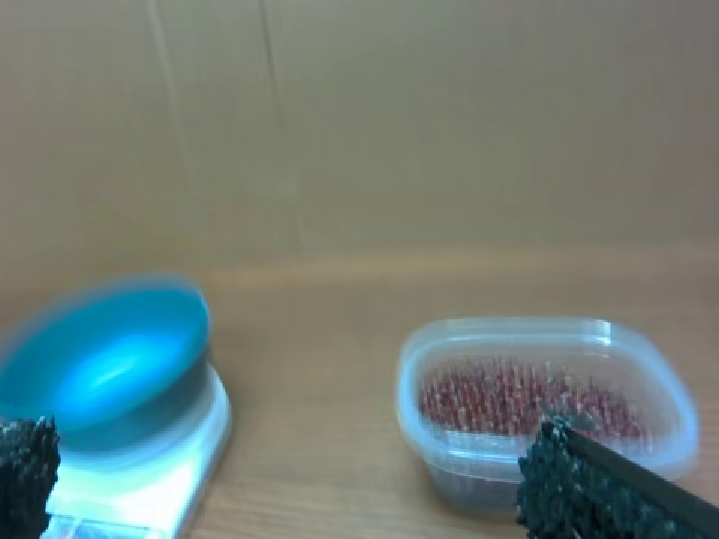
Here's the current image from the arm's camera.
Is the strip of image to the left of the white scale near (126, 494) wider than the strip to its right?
No
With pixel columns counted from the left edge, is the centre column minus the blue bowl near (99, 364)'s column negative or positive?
Positive
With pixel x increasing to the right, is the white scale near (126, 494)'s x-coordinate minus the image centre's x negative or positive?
Negative
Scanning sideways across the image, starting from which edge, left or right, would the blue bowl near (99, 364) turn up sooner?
Left
